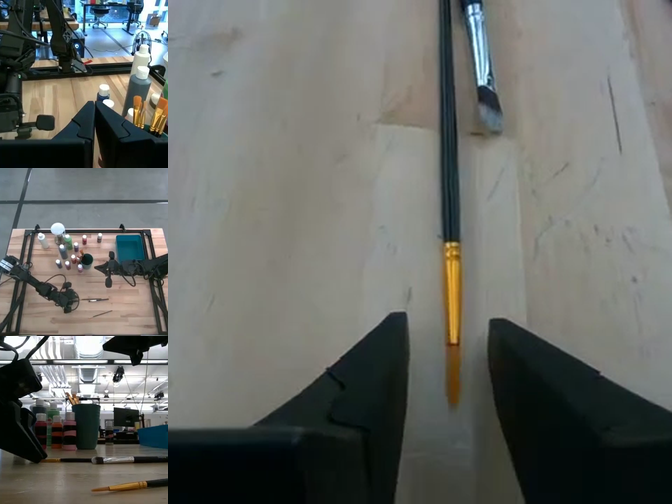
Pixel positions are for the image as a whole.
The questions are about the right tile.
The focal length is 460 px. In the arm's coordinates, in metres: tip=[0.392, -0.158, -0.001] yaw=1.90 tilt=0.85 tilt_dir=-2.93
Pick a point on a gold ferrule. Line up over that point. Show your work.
Gold ferrule: at (450, 287)
Spot straight below the gripper: (449, 335)
Offset right in the image ≈ -0.003 m
Offset up in the image ≈ 0.004 m
Image right, in the arm's axes = (cos(yaw), sin(yaw)) = (cos(1.90), sin(1.90)) = (-0.323, 0.946)
Image up, in the arm's axes = (-sin(yaw), cos(yaw)) = (-0.946, -0.323)
Move = offset right × image right + offset up × image up = -0.003 × (-0.323, 0.946) + 0.004 × (-0.946, -0.323) = (-0.003, -0.004) m
New position = tip + move = (0.392, -0.158) + (-0.003, -0.004) = (0.389, -0.162) m
Distance to move = √((-0.003)² + (-0.004)²) = 0.005 m
Lined up before moving (within 0.02 m)? 0.005 < 0.02, so yes
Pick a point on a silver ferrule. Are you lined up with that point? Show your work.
Silver ferrule: at (480, 56)
Spot straight below the gripper: (449, 335)
Offset right in the image ≈ 0.007 m
Offset up in the image ≈ 0.071 m
Image right, in the arm's axes = (cos(yaw), sin(yaw)) = (cos(1.90), sin(1.90)) = (-0.323, 0.946)
Image up, in the arm's axes = (-sin(yaw), cos(yaw)) = (-0.946, -0.323)
Move = offset right × image right + offset up × image up = 0.007 × (-0.323, 0.946) + 0.071 × (-0.946, -0.323) = (-0.069, -0.016) m
New position = tip + move = (0.392, -0.158) + (-0.069, -0.016) = (0.323, -0.174) m
Distance to move = √((-0.069)² + (-0.016)²) = 0.071 m
Lined up (within 0.02 m)? 0.071 ≥ 0.02, so no
